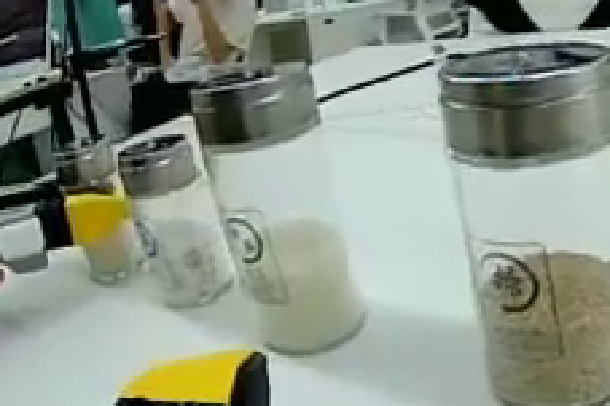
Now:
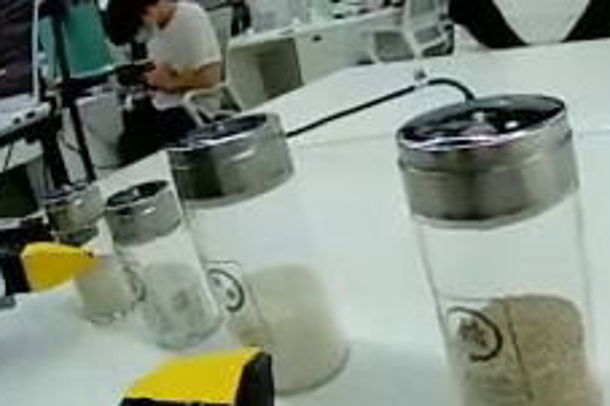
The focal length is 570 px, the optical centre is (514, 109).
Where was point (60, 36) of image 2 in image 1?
[72, 8]
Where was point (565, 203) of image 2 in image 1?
[607, 150]
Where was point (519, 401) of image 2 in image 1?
[550, 357]
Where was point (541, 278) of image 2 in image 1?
[577, 232]
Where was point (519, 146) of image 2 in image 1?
[564, 83]
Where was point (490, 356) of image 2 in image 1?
[524, 307]
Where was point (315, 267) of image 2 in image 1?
[336, 224]
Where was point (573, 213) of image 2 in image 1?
out of view
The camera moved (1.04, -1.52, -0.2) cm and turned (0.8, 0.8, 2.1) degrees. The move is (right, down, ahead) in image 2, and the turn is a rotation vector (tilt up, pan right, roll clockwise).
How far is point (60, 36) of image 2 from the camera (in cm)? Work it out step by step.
In image 1: (72, 8)
Lens distortion: too large to triangulate
Depth ≈ 142.1 cm
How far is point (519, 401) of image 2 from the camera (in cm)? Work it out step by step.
In image 1: (550, 357)
Lens distortion: too large to triangulate
Depth ≈ 17.2 cm
